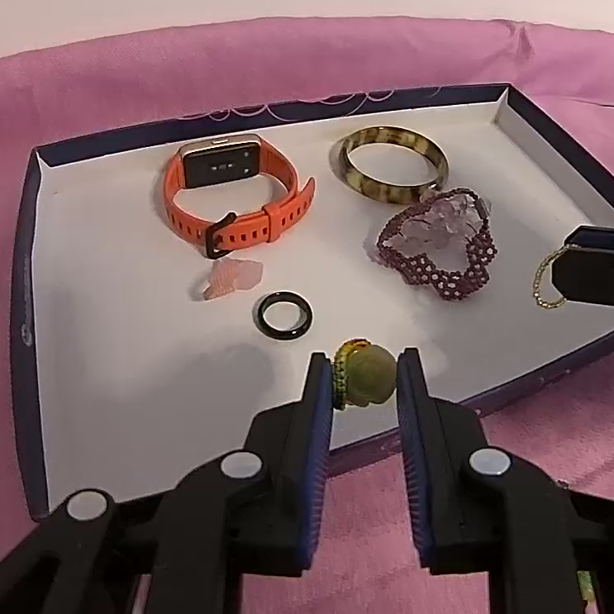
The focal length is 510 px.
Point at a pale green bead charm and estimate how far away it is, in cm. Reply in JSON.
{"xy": [364, 378], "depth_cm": 12.8}
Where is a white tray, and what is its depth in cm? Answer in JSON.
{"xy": [110, 365], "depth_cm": 17.5}
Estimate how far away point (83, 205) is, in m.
0.232
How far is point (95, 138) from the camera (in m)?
0.232
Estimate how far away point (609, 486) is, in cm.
16.7
